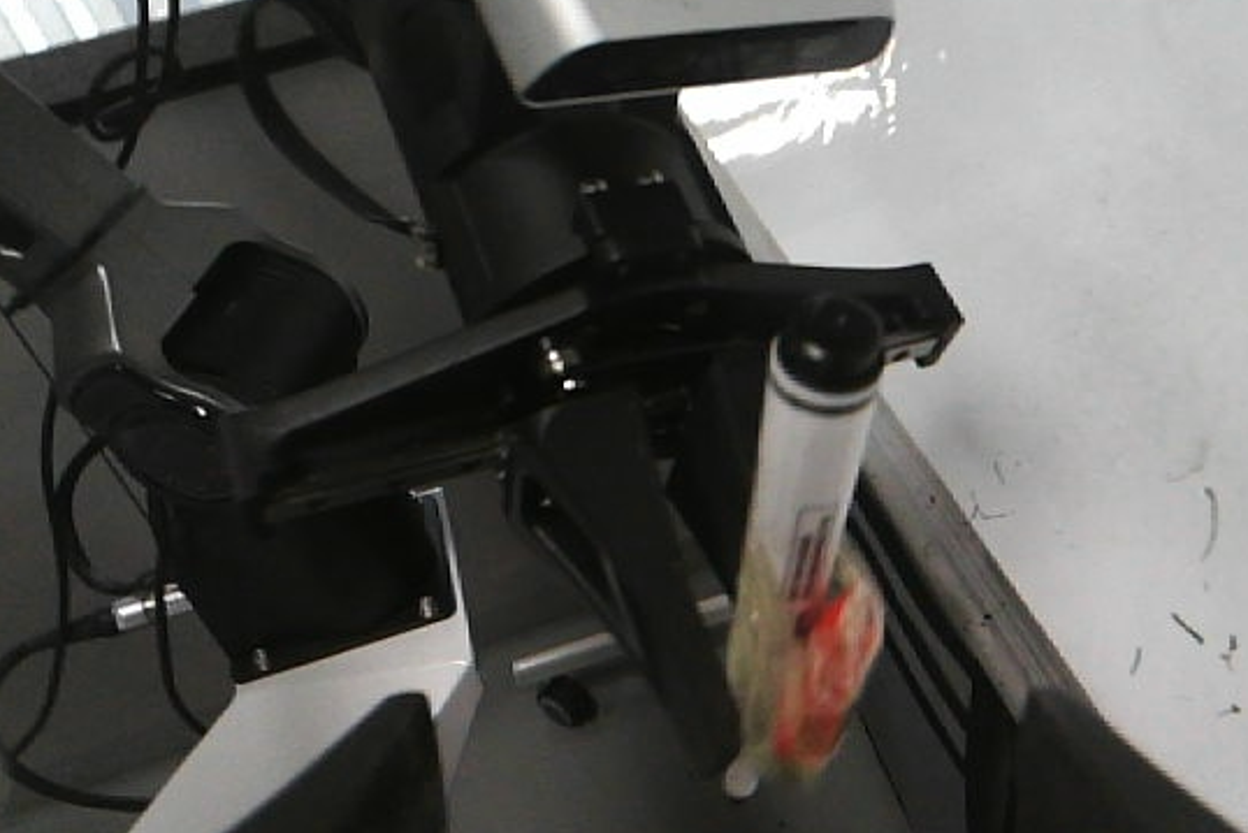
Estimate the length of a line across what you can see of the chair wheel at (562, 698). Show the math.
Actual span ≈ 6.6 cm
Edge pixels: (546, 682), (587, 723)
Apparent span = sqrt((587 - 546)^2 + (723 - 682)^2) = 58 px
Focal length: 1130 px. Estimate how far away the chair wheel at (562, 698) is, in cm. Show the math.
Depth = focal length * actual span / apparent span = 1130 * 6.6 / 58 = 128.6 cm
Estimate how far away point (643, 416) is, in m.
0.203
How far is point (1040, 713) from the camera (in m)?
0.101
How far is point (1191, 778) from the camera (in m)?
0.261
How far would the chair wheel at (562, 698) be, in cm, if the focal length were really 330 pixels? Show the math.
Depth = focal length * actual span / apparent span = 330 * 6.6 / 58 = 37.6 cm
